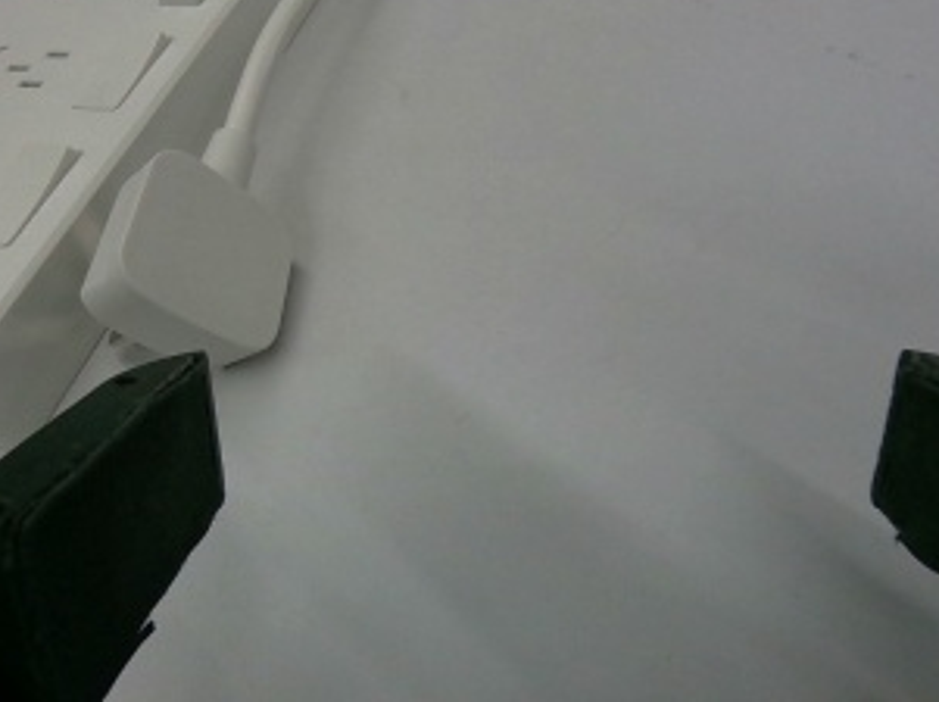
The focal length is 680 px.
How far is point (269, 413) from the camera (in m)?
0.140
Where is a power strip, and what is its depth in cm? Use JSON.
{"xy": [82, 82], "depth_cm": 17.5}
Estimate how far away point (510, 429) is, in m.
0.130
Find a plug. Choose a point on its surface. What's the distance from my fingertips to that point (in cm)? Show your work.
Where the fingertips would meet: pixel (536, 366), depth ≈ 11.2 cm
Plug: pixel (188, 279), depth ≈ 13.0 cm
Ahead = object depth - fingertip depth = 13.0 - 11.2 = 1.8 cm
Right of the fingertips ≈ -6.5 cm
Down from the fingertips ≈ -1.6 cm
Straight-line distance = sqrt(ahead^2 + right^2 + down^2) = sqrt(1.8^2 + (-6.5)^2 + (-1.6)^2) = 6.9 cm
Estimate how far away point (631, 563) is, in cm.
11.3
